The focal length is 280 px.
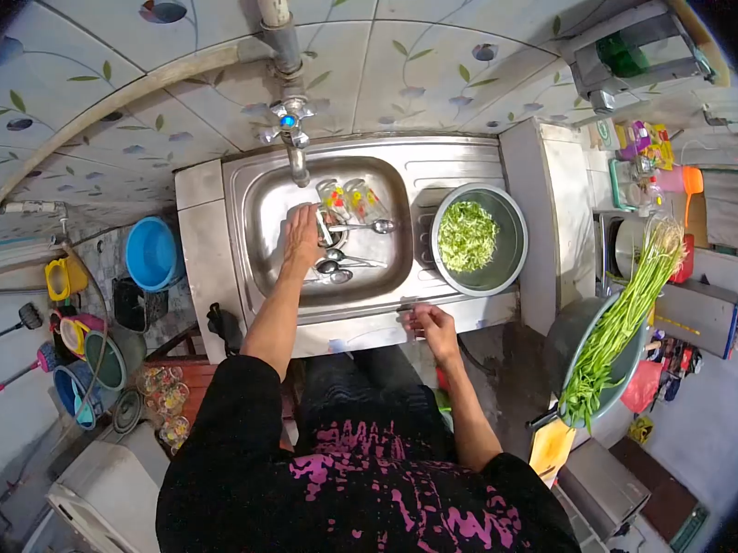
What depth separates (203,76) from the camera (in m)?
0.229

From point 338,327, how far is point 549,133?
0.653 meters

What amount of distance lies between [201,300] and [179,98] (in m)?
0.462

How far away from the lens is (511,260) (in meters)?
0.585

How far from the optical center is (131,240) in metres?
0.908

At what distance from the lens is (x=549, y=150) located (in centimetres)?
46.3

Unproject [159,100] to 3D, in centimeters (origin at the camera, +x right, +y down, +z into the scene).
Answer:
(-27.1, -23.8, 24.1)

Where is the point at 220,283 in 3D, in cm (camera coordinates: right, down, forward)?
(-33.7, 1.3, 58.5)

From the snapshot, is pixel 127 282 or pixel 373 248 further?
pixel 127 282

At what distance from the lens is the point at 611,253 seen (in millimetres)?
720

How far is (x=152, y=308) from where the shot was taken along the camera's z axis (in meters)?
1.055

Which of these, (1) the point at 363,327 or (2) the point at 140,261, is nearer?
(1) the point at 363,327

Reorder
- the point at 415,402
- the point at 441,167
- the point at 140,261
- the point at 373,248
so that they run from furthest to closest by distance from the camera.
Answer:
1. the point at 140,261
2. the point at 373,248
3. the point at 441,167
4. the point at 415,402

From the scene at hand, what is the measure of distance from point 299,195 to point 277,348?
17.57 inches

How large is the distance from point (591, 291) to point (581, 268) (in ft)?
0.251

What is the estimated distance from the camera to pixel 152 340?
1.212 m

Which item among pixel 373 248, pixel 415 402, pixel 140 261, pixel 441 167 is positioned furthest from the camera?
pixel 140 261

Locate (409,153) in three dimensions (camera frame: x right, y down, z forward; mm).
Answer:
(94, -281, 597)

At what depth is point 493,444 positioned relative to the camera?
0.372 m

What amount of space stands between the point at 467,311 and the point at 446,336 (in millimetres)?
191

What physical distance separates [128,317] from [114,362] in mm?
256

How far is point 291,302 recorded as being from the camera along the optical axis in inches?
18.72
